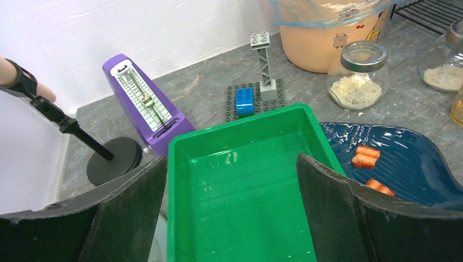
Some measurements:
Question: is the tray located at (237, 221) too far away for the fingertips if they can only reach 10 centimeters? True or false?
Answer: True.

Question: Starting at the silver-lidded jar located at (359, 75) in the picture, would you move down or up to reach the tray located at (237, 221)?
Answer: down

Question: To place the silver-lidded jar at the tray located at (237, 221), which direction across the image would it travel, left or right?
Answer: left

